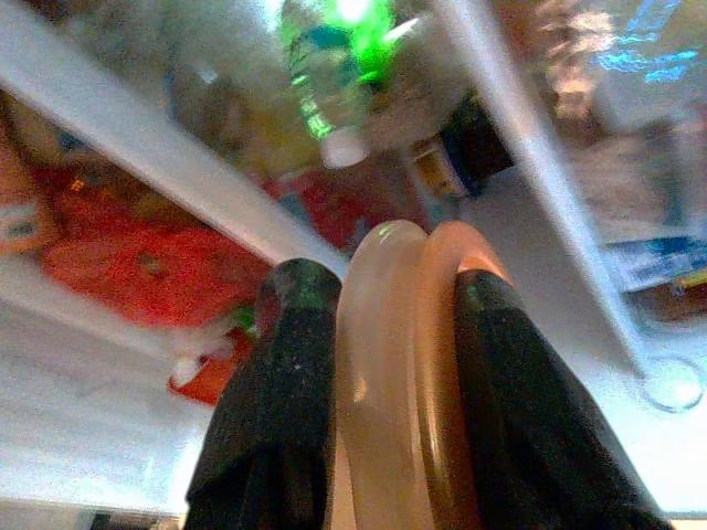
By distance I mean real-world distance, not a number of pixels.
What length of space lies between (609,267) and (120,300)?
0.364 metres

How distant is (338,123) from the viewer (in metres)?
0.360

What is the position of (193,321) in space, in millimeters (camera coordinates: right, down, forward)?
(-145, 51, 398)

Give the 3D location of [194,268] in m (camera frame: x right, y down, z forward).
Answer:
(-0.131, 0.004, 0.363)

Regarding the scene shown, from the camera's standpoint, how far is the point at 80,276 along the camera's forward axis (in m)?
0.355

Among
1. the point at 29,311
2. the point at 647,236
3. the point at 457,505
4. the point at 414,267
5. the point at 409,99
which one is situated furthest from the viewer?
the point at 409,99

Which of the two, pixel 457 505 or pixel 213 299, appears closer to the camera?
pixel 457 505

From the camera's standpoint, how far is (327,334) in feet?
0.244

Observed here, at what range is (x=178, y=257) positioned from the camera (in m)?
0.357

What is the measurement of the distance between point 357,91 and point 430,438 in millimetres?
352

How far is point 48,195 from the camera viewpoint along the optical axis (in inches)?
12.93

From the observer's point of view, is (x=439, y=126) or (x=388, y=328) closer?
(x=388, y=328)

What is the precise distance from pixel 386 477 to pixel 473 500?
1.3 centimetres

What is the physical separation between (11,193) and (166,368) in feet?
0.639

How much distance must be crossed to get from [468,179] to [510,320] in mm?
528

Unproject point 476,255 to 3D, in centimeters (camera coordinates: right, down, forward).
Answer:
(2.7, -0.2, 10.3)

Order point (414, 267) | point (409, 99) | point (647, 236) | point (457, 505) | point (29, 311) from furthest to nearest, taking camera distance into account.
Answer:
point (409, 99)
point (29, 311)
point (647, 236)
point (414, 267)
point (457, 505)

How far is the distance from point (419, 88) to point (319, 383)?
45.8 centimetres

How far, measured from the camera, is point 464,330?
74 mm

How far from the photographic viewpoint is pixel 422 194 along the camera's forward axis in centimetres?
58.6

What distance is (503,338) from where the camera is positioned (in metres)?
0.068

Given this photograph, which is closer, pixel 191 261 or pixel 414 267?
pixel 414 267

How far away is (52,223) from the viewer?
0.337 m
